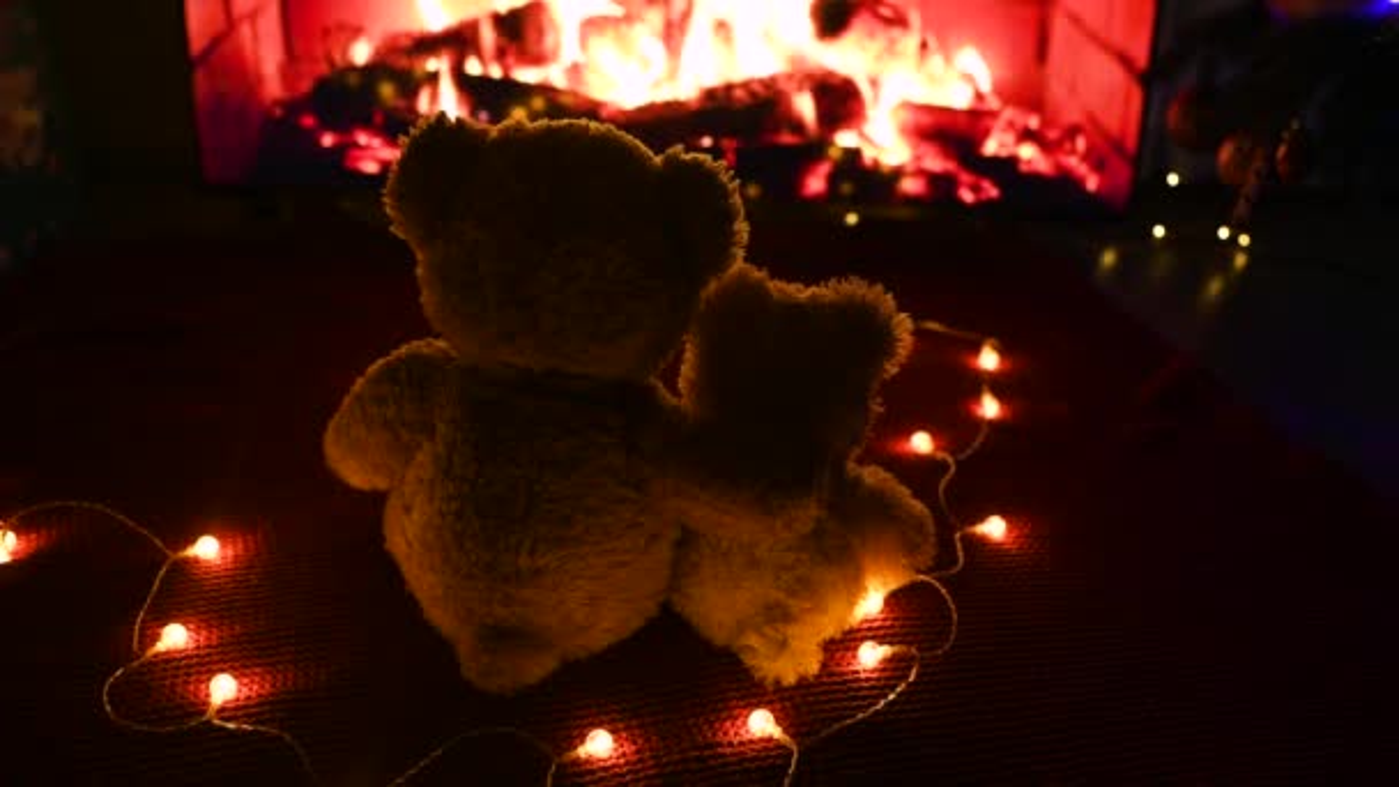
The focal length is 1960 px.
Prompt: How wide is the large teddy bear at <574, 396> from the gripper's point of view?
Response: I'd put it at 0.27 m.

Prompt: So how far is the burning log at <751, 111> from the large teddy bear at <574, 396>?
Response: That's roughly 0.89 m.

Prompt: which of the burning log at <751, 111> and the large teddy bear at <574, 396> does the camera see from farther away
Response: Looks like the burning log.

